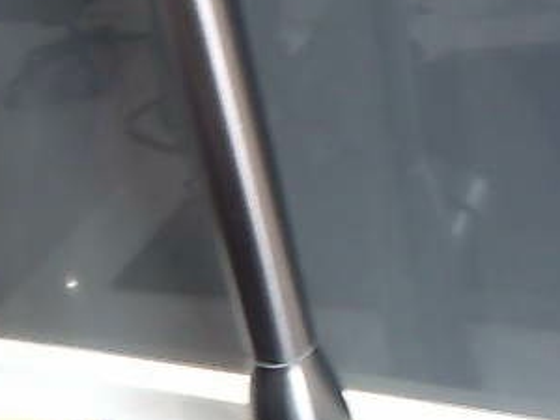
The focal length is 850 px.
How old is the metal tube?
I can't tell its age from the photo.
Give the range difference of pixel x=112, y=398 relative to pixel x=183, y=42. In cm, please.
Just about 20 cm.
What is the depth separation between the point at x=215, y=142 and pixel x=338, y=4, the farther of the two? In cm, please.
It's 4 cm farther away.
For this image, determine the depth of pixel x=99, y=79. In cm, please.
Maybe 36 cm.
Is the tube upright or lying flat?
It appears upright, with a slight tilt.
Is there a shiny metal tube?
Yes, a shiny metal tube is in view.
